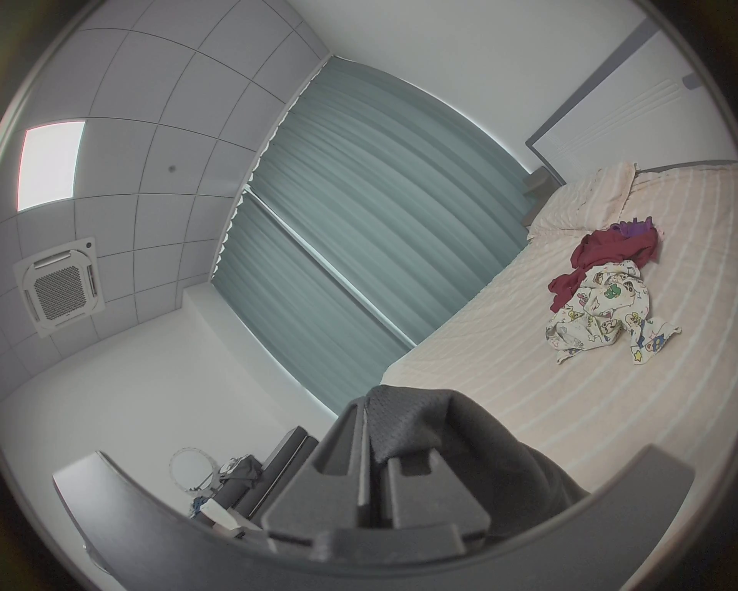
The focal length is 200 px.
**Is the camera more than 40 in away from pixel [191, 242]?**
Yes

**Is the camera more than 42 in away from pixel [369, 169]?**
Yes

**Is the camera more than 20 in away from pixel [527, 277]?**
Yes

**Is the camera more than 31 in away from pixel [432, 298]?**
Yes

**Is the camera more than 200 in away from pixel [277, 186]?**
No

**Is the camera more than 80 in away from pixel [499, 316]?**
No

